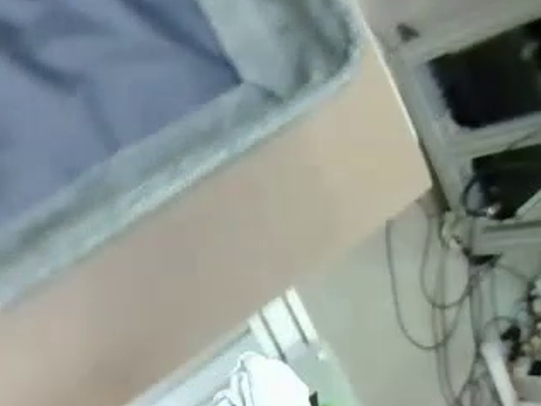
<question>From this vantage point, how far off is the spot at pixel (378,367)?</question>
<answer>It's roughly 61.7in from the lens.</answer>
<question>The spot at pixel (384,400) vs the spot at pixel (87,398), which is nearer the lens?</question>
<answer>The spot at pixel (87,398) is closest.</answer>
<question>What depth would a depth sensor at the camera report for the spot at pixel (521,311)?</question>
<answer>I'd say 75.3in.</answer>
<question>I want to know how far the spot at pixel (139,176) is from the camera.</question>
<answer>About 14.0in.</answer>
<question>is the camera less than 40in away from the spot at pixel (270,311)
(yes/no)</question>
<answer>Yes</answer>
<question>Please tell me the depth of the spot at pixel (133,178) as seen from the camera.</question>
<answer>Its depth is about 14.0in.</answer>
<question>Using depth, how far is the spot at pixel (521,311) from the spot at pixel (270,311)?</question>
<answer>About 62.8in apart.</answer>
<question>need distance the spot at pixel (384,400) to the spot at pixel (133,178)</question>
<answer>Close to 54.4in.</answer>
